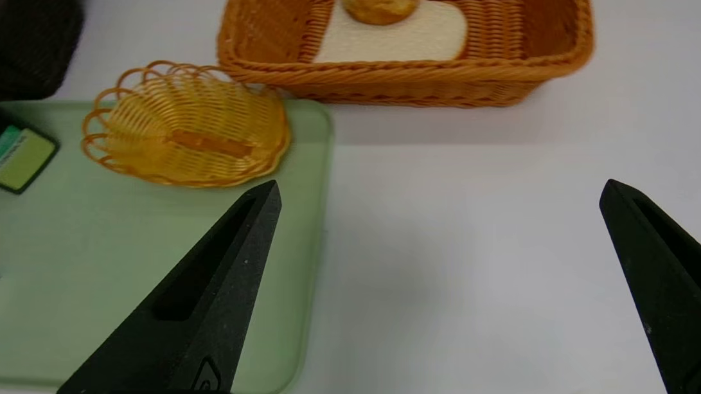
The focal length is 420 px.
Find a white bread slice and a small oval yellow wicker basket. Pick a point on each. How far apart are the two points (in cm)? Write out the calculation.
White bread slice: at (426, 37), depth ≈ 37.5 cm
Small oval yellow wicker basket: at (192, 130), depth ≈ 39.1 cm
Gap in the image plane ≈ 23.4 cm
Depth gap = 39.1 - 37.5 = 1.6 cm
Distance = √(gap in the image plane² + depth gap²) = √(23.4² + 1.6²) = 23.5 cm
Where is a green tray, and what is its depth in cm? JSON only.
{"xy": [92, 235], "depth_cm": 37.5}
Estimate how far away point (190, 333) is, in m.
0.069
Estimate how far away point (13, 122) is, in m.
0.366
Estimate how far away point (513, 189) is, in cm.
36.1
